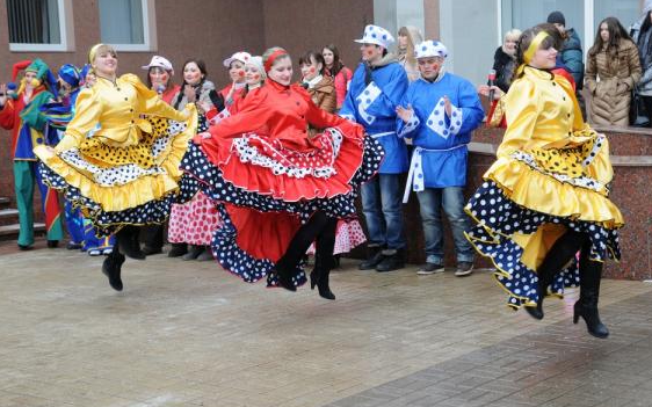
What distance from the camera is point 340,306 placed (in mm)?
8560

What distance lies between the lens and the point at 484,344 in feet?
23.1

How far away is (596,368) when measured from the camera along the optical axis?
631 centimetres

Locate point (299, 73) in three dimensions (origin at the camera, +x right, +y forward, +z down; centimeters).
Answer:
(-43, 1785, -214)

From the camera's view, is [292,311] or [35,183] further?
[35,183]

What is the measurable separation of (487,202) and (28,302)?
450cm

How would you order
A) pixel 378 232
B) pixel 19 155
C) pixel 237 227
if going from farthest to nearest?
pixel 19 155, pixel 378 232, pixel 237 227

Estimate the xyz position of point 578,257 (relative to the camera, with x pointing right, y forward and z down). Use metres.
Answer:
(1.69, 7.27, 0.37)

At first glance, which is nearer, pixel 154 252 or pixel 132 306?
pixel 132 306

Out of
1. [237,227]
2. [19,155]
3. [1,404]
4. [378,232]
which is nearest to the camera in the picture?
[1,404]

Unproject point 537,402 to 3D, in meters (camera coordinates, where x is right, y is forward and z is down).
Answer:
(1.12, 5.71, 1.05)

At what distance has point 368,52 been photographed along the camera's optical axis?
9.89 metres

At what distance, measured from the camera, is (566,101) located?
6870 millimetres

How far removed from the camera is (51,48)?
51.6 ft

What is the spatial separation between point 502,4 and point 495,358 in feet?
34.2

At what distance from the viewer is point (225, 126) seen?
8.25 m

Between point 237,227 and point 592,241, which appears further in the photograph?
point 237,227

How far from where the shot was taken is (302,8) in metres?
17.8

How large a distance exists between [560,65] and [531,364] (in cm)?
527

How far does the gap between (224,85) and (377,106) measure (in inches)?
326

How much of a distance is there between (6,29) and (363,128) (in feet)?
24.4

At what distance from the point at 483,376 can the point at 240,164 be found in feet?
8.81

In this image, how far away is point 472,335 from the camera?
288 inches
